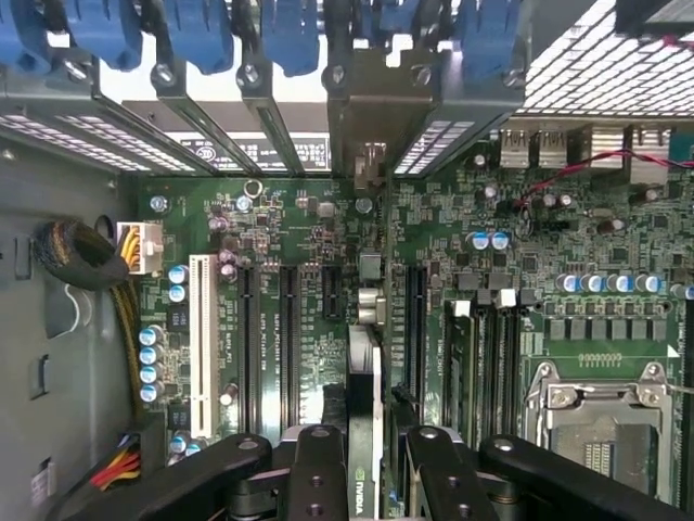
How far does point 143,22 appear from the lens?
3.66 inches

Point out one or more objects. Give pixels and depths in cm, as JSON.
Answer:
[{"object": "gpu", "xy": [363, 403], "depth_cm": 13.1}, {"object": "motherboard", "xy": [305, 232], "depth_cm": 21.0}, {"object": "empty processor socket", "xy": [596, 417], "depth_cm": 21.2}]

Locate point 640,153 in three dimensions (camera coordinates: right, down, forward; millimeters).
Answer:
(127, -48, 182)

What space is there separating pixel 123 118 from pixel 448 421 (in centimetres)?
18.9

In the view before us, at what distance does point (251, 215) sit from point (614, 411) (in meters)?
0.206

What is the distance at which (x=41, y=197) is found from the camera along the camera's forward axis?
0.493 ft

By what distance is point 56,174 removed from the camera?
158 mm

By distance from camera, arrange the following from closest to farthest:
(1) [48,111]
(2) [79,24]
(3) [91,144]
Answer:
(2) [79,24], (1) [48,111], (3) [91,144]

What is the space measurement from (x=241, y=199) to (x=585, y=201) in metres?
0.170

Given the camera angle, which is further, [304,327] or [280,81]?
[304,327]

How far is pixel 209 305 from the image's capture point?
0.651ft

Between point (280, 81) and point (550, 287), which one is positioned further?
point (550, 287)

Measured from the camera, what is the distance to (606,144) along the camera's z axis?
18.3 centimetres

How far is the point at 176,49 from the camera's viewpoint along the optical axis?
89mm

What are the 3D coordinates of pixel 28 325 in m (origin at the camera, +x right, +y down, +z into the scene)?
(-0.109, 0.021, 0.146)

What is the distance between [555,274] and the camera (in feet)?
0.696

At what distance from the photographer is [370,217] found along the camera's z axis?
0.690ft

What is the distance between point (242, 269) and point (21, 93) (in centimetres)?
11.8
